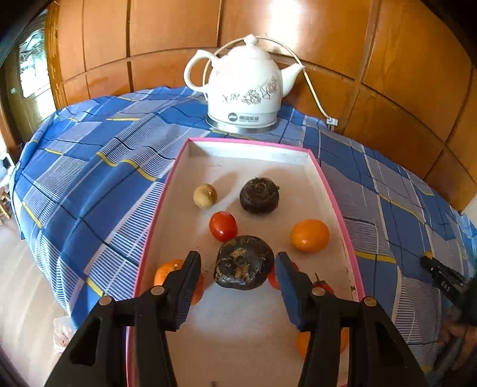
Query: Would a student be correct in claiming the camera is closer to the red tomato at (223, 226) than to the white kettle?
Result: yes
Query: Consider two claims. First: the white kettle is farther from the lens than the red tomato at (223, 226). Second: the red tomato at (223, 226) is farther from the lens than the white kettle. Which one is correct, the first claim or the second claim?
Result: the first claim
